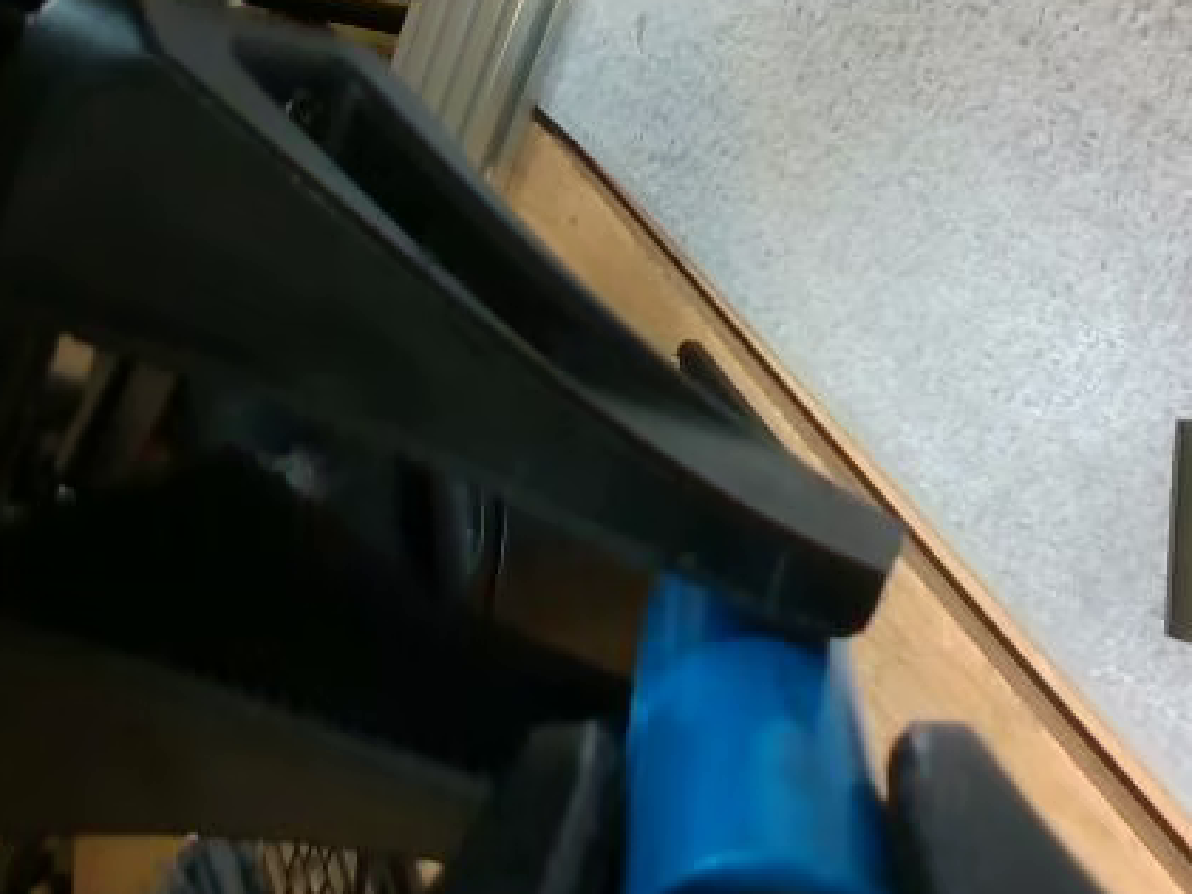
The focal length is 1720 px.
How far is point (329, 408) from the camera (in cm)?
13.0
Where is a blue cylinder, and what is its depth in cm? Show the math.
Location: (751, 799)
Edge pixels: (628, 792), (871, 787)
Apparent size = √((871 - 628)² + (792 - 787)²) = 243 px
Real size ≈ 1.4 cm
Depth = focal length × real size / apparent size = 1720 × 1.4 / 243 = 9.9 cm
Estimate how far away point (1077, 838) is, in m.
0.371
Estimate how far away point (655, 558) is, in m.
0.130
